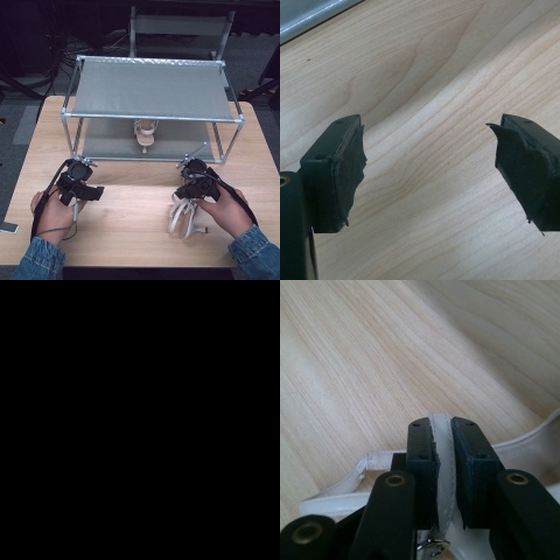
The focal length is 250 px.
The worktop at (447,70) has a depth from the camera of 173 millimeters.
The spot at pixel (282,106) has a depth from the camera of 164 millimeters.
The spot at pixel (343,47) has a depth from the camera of 173 millimeters.
The spot at pixel (369,122) has a depth from the camera of 164 millimeters.
